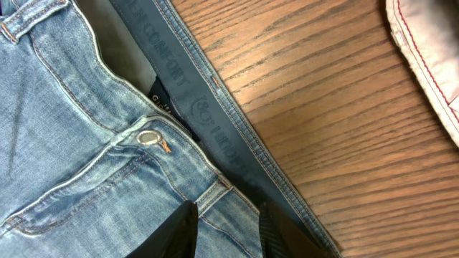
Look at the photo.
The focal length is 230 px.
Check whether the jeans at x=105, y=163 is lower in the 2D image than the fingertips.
No.

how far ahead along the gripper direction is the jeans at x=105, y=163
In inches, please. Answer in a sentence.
Looking down the gripper's axis, the fingertips are behind the jeans at x=105, y=163 by 3.1 inches.

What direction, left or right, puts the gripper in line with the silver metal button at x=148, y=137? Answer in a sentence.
The lateral correction needed for the silver metal button at x=148, y=137 is to the left.

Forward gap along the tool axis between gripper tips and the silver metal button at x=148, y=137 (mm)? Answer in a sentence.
The forward offset of the silver metal button at x=148, y=137 from the gripper's fingertips along the gripper's axis is 75 millimeters.

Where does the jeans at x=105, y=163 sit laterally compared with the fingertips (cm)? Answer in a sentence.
To line the gripper up with the jeans at x=105, y=163, it needs to move 9.4 centimeters left.

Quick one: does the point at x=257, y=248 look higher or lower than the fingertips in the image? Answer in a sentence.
The point at x=257, y=248 is lower in the image.

